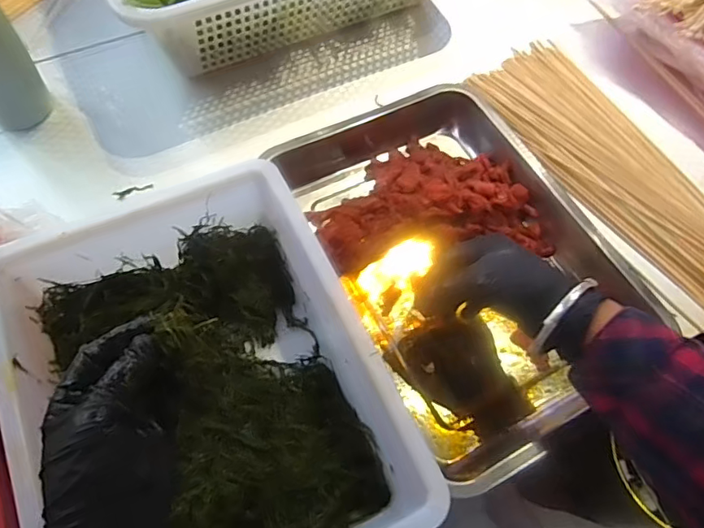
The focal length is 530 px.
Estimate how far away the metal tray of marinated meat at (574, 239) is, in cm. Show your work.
Opposite edges: (350, 118), (541, 458)
Actual span ≈ 37.4 cm
Span in pixels = √((541 − 350)² + (458 − 118)²) = 390 px
Distance from the camera = focal length × actual span / span in pixels = 530 × 37.4 / 390 = 50.8 cm
